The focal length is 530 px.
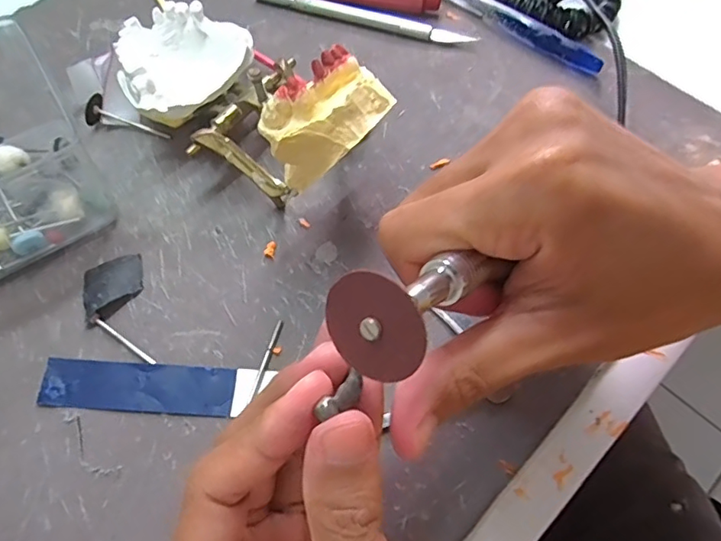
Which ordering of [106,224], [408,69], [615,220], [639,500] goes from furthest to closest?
[639,500]
[408,69]
[106,224]
[615,220]

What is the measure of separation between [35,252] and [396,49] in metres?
0.228

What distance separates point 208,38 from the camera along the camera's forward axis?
278 mm

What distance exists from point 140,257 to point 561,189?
7.72 inches

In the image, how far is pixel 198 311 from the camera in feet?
0.794

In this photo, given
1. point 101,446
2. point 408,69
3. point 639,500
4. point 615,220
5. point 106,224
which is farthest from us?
point 639,500

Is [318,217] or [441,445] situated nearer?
[441,445]

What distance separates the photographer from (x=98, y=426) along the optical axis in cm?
21.7

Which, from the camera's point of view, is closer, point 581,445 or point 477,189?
point 477,189

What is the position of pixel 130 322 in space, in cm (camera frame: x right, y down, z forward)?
(-10.6, 2.4, 23.8)

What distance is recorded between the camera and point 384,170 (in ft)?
0.919

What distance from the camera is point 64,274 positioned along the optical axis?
0.248 metres

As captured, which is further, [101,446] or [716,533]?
[716,533]

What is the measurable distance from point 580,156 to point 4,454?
0.790 feet

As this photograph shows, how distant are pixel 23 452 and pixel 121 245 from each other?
101 mm

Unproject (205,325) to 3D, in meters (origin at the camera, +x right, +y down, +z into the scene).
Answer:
(-0.071, 0.025, 0.239)

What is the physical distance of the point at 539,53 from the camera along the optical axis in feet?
1.042

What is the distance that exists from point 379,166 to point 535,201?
0.501ft

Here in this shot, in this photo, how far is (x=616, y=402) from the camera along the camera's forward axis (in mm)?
232

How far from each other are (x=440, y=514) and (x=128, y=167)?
0.227 metres

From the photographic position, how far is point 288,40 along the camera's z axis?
1.064 ft

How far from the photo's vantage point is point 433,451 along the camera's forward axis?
219 mm

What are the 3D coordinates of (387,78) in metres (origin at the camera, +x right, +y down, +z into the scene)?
(0.015, -0.111, 0.310)
